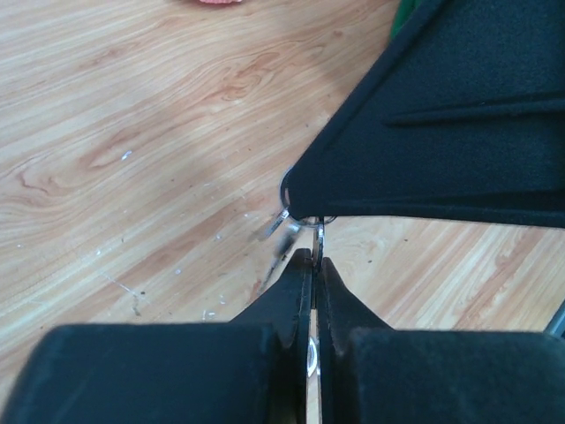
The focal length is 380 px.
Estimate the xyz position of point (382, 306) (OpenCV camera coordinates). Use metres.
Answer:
(0.085, 0.080, 0.317)

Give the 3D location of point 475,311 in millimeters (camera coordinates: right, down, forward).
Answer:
(178, 92, 335)

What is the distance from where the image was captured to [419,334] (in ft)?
0.110

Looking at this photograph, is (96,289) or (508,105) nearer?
(508,105)

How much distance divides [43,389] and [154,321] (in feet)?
0.856

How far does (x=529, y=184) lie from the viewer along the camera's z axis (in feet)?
0.252

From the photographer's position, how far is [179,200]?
0.311m

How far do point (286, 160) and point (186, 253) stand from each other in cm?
11.9

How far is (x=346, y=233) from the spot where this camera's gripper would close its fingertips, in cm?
19.0

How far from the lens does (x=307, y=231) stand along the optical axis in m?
0.327

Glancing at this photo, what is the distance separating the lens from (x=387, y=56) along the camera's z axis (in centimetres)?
8.0

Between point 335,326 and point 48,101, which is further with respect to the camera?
point 48,101

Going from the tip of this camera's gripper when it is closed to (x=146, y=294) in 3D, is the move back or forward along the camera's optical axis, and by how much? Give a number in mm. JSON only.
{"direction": "forward", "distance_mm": 133}

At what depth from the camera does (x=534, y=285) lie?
0.360 m

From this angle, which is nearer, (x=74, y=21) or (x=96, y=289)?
(x=96, y=289)

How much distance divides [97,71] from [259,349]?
1.185ft

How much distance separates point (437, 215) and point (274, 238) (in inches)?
9.33

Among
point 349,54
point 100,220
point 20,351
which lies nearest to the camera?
point 20,351

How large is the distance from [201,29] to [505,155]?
362mm

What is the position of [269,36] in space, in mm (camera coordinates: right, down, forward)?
(-12, -179, 392)

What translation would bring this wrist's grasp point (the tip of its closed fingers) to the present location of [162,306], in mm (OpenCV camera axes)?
(-98, 48, 132)

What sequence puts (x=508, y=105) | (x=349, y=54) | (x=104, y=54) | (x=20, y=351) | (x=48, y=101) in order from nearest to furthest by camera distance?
(x=508, y=105) → (x=20, y=351) → (x=48, y=101) → (x=104, y=54) → (x=349, y=54)

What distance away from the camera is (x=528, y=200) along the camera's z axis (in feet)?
0.246

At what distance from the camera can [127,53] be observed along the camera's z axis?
34.8 cm

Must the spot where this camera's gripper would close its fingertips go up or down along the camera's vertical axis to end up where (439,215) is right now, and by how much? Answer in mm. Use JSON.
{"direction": "up", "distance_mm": 19}

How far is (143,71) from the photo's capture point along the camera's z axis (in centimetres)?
34.5

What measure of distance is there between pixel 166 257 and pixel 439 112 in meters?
0.252
